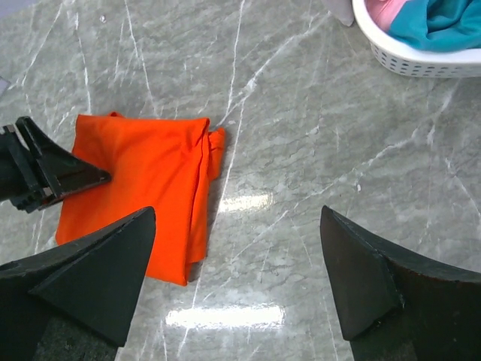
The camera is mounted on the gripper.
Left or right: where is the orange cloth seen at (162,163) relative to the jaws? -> left
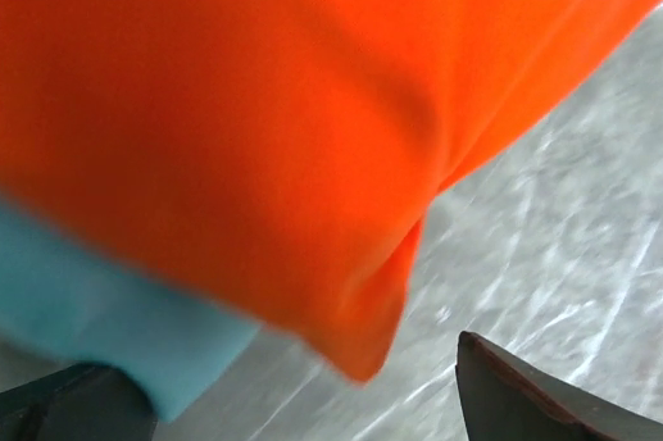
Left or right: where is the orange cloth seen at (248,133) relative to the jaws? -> left
